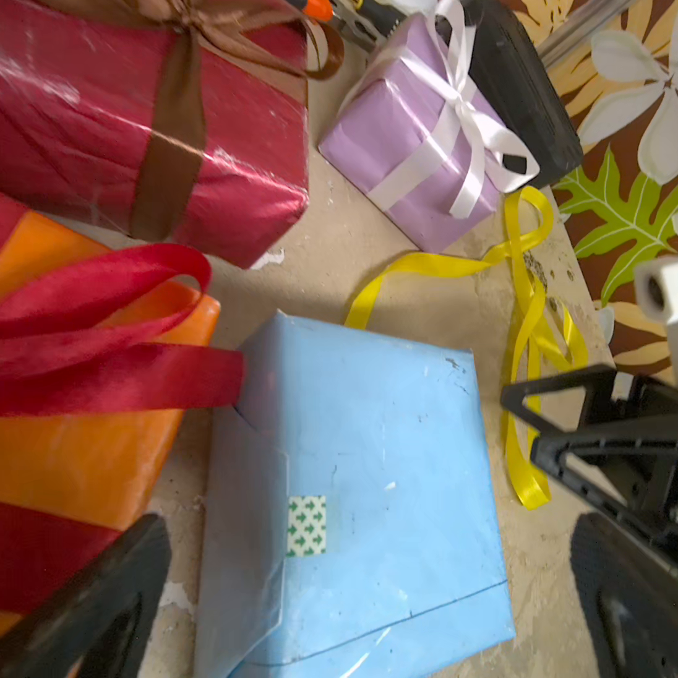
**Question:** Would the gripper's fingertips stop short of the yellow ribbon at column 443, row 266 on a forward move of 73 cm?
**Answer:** no

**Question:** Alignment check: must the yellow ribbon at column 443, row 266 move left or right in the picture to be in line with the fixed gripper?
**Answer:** left

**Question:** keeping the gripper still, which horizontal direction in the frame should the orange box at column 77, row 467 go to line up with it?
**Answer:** right

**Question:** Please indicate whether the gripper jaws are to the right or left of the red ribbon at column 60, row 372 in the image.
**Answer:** right

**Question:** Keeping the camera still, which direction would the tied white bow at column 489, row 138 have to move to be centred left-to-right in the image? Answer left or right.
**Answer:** left

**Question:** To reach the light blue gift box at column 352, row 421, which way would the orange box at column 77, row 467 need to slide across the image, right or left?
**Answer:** right

